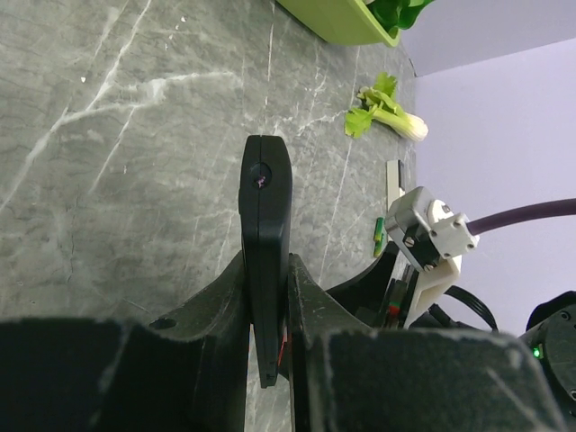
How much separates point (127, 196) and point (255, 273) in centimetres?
13.4

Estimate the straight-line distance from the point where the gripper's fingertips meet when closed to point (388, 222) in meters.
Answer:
0.090

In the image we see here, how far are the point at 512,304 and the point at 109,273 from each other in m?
0.782

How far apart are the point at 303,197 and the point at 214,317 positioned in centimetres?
29.5

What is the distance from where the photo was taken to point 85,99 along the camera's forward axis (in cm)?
18.1

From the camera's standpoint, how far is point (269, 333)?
0.123m

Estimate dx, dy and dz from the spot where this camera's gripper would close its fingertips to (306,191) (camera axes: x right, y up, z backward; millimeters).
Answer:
(27, 46, -226)

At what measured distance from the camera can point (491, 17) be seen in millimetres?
732

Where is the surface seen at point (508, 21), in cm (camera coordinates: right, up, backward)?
(46.7, 41.6, -73.5)

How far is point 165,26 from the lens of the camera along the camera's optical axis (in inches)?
8.98

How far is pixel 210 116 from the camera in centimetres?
25.9

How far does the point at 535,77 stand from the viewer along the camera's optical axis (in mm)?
780

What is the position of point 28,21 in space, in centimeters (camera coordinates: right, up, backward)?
(-12.0, 9.1, -16.2)

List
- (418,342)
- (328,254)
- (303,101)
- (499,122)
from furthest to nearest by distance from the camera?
(499,122), (328,254), (303,101), (418,342)

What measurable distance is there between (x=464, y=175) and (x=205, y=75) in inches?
28.77

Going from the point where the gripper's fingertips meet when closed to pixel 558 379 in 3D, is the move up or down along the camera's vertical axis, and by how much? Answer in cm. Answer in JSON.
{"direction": "down", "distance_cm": 5.3}

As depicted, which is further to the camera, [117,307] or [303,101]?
[303,101]

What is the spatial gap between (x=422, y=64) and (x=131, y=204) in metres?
0.897

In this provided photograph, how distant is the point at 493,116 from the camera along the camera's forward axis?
808mm

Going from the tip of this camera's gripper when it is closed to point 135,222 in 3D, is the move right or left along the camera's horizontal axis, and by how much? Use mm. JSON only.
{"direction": "left", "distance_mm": 82}

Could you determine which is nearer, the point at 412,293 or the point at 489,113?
the point at 412,293

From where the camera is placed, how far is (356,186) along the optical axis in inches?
19.67

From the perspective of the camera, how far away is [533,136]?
75.8 cm

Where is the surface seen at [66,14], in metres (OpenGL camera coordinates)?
(-0.111, 0.103, -0.176)

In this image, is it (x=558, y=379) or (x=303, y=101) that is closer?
(x=558, y=379)

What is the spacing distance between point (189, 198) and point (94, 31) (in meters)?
0.107

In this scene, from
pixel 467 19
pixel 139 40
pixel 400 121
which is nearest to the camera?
pixel 139 40
